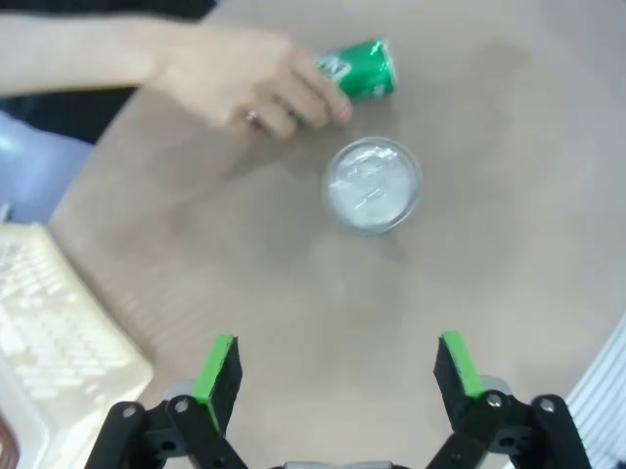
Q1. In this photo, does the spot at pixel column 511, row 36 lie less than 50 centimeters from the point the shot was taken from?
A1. yes

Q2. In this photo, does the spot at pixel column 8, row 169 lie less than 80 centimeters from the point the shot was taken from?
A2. no

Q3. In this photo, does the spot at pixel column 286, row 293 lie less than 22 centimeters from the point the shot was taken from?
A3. no

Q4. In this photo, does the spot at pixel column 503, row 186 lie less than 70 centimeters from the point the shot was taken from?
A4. yes

